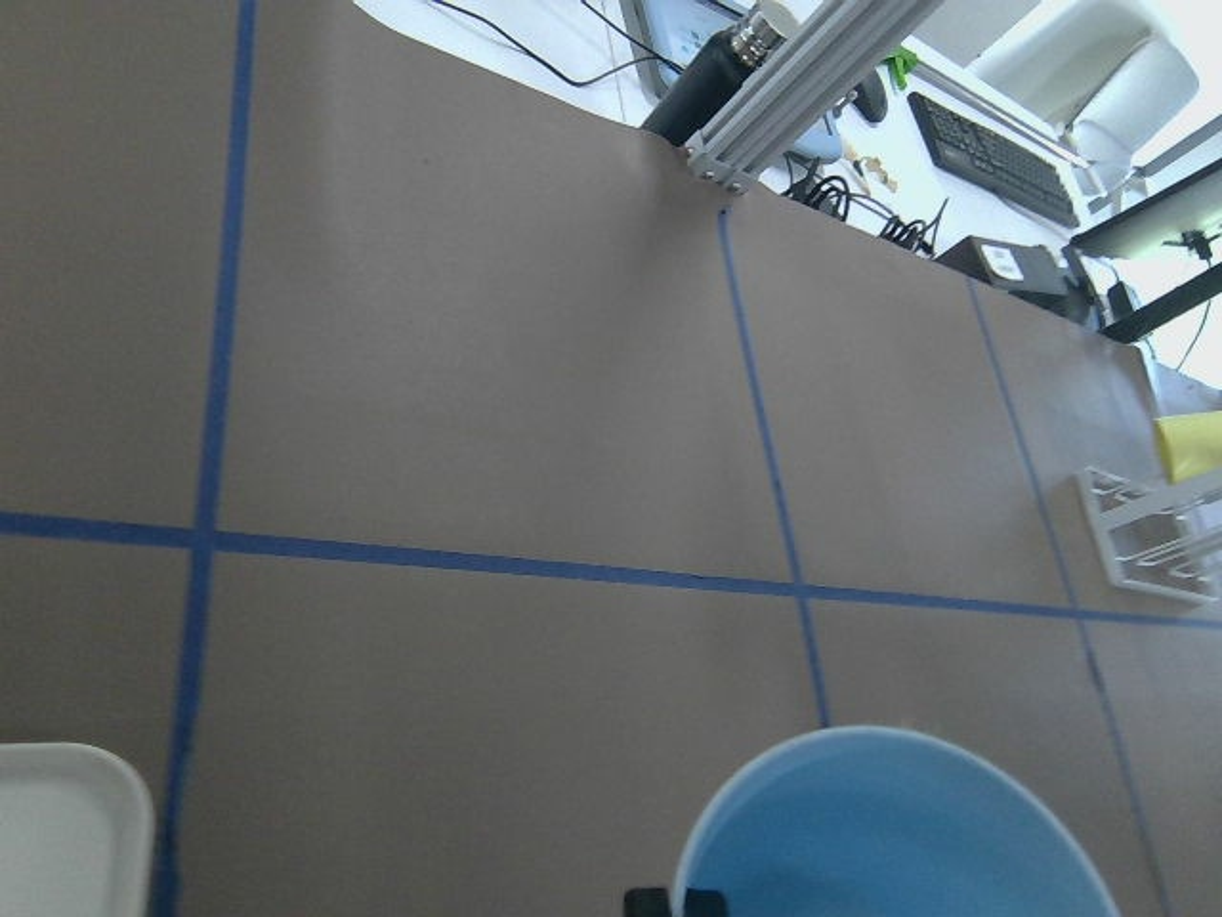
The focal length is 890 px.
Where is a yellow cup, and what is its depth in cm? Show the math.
Pixel: (1190, 438)
Edge pixels: (1187, 416), (1194, 475)
Span in pixels = sqrt((1194 - 1187)^2 + (475 - 416)^2) = 59 px
Physical span ≈ 6.2 cm
Depth = focal length * physical span / span in pixels = 890 * 6.2 / 59 = 93.5 cm
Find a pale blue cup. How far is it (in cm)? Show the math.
Pixel: (854, 820)
Edge pixels: (697, 821), (1058, 821)
Span in pixels = 1058 - 697 = 361 px
Physical span ≈ 8.8 cm
Depth = focal length * physical span / span in pixels = 890 * 8.8 / 361 = 21.7 cm
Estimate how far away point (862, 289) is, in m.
0.87
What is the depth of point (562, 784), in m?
0.47
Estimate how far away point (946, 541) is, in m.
0.78
